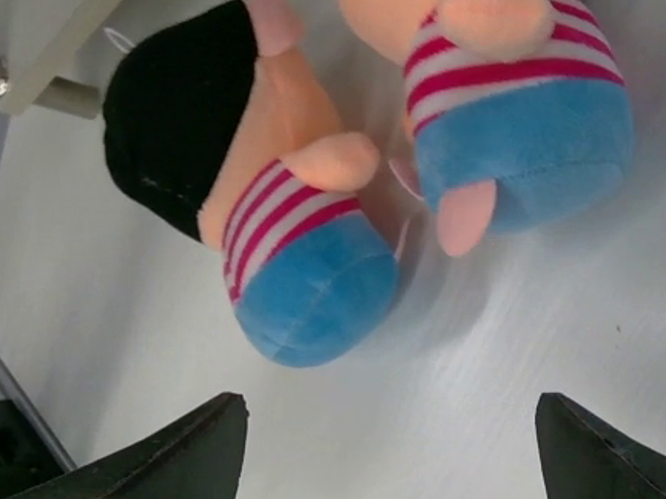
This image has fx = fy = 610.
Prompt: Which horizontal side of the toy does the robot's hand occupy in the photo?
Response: right

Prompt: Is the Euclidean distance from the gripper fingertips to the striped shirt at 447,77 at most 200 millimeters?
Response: yes

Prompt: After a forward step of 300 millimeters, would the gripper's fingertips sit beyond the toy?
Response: yes

